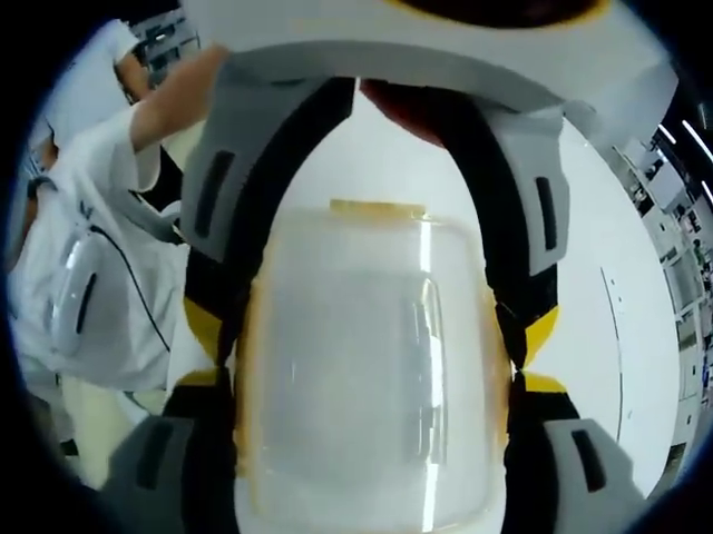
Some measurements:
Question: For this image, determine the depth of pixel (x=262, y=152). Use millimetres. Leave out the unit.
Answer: 49

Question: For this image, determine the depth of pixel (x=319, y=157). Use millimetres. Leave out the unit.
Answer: 285

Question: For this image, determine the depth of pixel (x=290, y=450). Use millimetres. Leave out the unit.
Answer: 136

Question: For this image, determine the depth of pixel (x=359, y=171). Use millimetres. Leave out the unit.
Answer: 275

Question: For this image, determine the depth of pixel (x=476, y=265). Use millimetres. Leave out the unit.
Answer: 225

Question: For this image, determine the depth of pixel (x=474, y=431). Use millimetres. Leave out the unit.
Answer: 150

